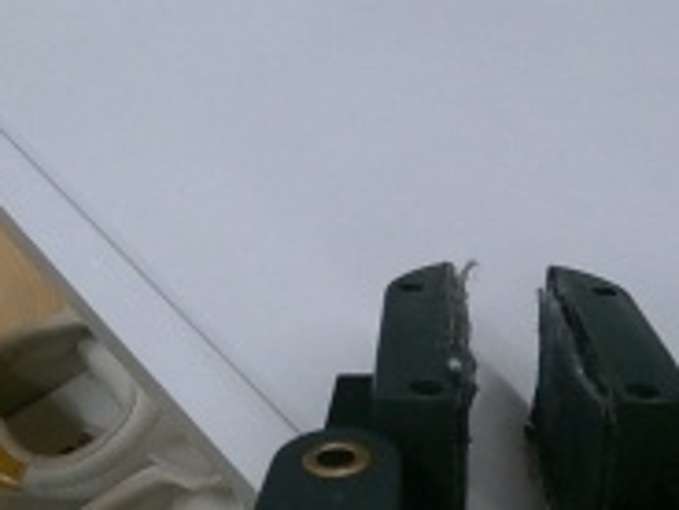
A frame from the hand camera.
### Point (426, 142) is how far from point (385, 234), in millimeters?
28 mm.

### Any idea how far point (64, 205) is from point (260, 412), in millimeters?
63 mm.

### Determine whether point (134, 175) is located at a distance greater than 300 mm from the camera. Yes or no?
No.

